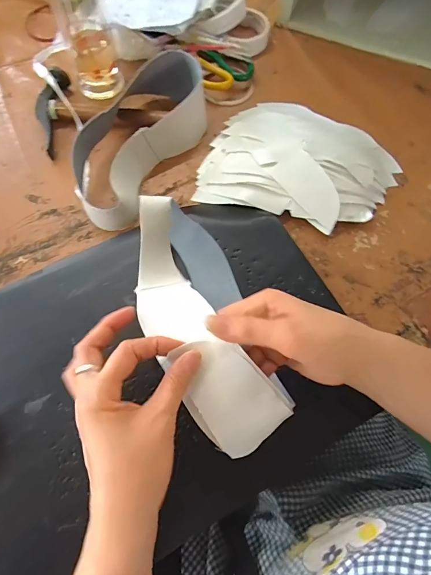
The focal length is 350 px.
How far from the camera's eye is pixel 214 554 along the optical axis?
1.299ft

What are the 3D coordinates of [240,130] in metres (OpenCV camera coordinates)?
(0.035, -0.225, 0.497)

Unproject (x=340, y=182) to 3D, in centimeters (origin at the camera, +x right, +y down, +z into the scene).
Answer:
(16.3, -13.7, 45.6)

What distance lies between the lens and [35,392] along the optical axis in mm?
352

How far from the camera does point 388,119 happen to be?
532mm

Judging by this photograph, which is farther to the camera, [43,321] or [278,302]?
[43,321]

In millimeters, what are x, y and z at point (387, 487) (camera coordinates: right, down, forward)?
(194, 225, 398)

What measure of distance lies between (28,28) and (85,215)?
0.430 meters

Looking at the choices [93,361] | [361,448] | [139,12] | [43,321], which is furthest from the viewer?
[139,12]

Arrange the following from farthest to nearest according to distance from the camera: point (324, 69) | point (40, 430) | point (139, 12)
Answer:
point (324, 69), point (139, 12), point (40, 430)

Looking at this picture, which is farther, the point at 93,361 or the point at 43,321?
the point at 43,321

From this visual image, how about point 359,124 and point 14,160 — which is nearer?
point 14,160

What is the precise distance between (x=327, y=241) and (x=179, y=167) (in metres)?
0.229

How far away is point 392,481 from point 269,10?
78.4 centimetres

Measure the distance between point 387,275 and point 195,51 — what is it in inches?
18.23

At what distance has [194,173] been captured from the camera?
0.488 meters

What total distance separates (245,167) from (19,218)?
305 millimetres

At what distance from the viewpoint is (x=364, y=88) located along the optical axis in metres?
0.558

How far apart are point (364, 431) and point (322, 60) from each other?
583 mm

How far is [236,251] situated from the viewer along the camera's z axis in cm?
41.9

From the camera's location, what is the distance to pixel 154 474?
0.233 m

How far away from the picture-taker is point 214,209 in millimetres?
460

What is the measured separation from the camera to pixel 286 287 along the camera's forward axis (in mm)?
408
